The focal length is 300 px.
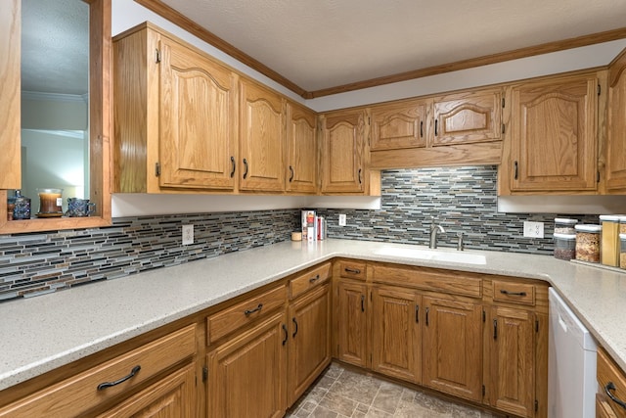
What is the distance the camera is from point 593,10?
167 cm

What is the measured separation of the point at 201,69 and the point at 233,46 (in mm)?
715

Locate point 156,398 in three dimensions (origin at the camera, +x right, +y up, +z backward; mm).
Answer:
(-537, -649, -1021)

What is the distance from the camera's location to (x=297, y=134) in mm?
2396

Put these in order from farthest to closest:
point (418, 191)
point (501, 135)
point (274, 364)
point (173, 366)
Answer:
point (418, 191) → point (501, 135) → point (274, 364) → point (173, 366)

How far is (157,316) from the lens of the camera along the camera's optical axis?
3.35 feet

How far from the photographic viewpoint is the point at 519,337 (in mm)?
1696

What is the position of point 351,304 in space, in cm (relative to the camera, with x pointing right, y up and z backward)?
(28, -71, -220)

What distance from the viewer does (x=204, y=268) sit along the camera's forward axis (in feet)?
5.59

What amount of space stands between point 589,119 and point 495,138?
0.48m

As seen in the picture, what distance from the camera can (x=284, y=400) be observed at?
1686mm

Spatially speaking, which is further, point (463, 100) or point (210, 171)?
point (463, 100)

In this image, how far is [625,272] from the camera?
5.23 ft

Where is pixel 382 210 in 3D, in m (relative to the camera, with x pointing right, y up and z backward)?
(0.63, -0.02, -2.68)

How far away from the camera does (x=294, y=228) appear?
291 centimetres

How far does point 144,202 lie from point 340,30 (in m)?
1.57

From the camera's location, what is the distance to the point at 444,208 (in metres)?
2.42

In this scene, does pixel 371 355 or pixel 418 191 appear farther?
pixel 418 191

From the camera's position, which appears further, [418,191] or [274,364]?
[418,191]

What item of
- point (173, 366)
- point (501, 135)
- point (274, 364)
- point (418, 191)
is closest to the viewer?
point (173, 366)

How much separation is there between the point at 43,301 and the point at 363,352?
1.86m

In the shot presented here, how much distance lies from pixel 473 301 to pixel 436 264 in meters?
0.30

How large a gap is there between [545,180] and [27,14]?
3086 mm
